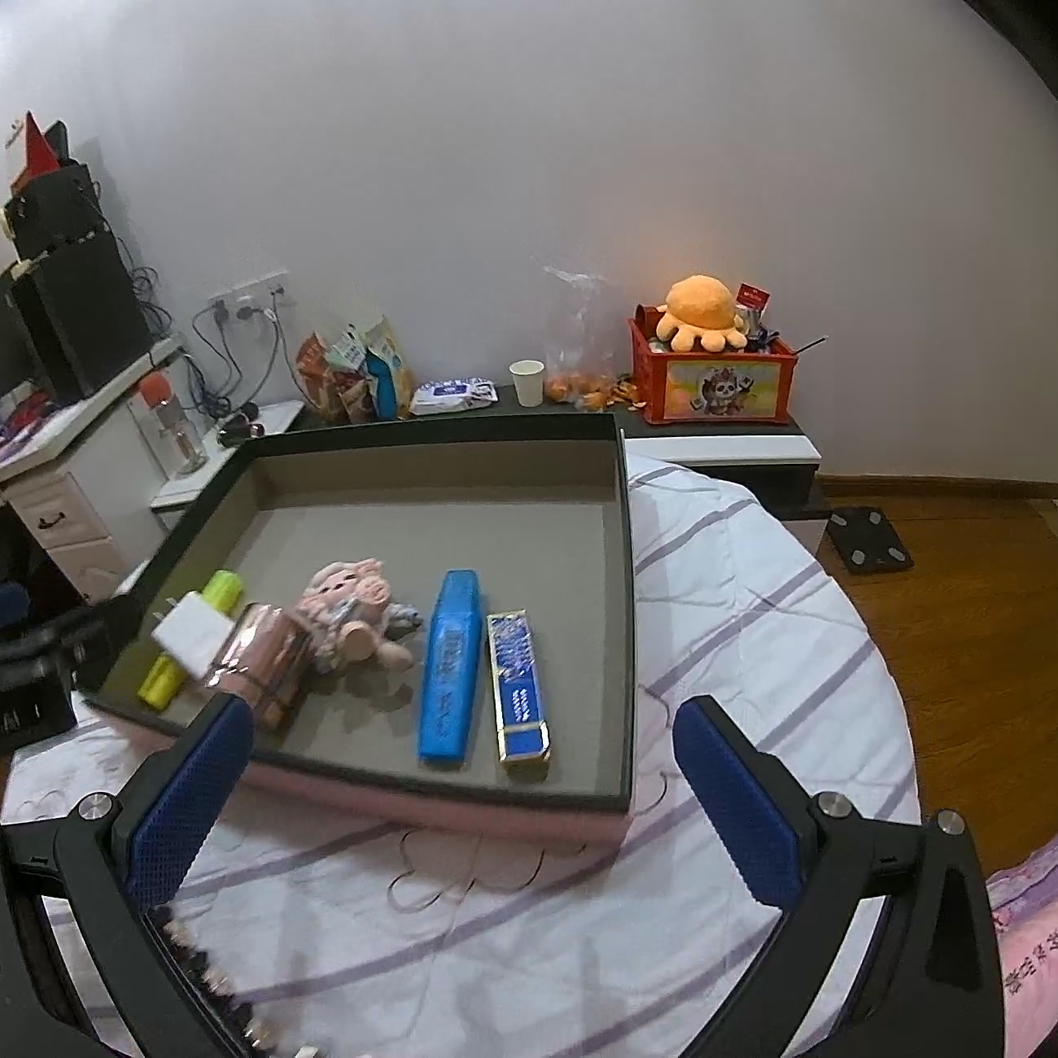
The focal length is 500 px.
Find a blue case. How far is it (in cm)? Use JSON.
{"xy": [450, 676], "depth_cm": 23.0}
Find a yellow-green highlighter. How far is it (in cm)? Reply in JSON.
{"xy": [163, 681], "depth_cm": 26.1}
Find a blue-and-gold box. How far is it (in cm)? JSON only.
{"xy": [519, 688], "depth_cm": 21.8}
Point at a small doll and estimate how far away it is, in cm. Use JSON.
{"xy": [348, 611], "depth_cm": 22.9}
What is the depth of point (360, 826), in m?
0.199
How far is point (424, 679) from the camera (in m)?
0.235
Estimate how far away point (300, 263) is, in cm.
98.6
